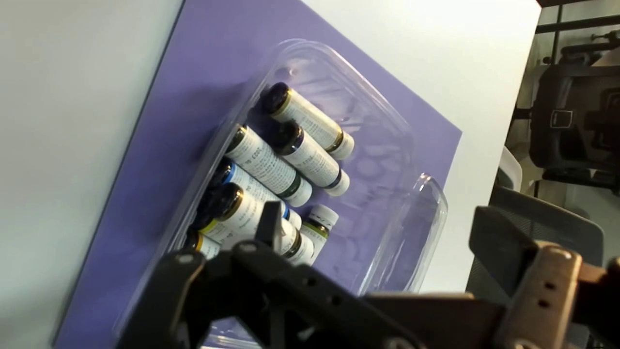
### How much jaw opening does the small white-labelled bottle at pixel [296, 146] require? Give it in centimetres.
2.2 centimetres

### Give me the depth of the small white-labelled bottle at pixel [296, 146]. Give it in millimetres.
234 millimetres

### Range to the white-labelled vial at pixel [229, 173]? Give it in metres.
0.219 metres

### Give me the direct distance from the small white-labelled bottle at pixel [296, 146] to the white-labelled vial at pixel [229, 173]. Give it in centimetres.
4.7 centimetres

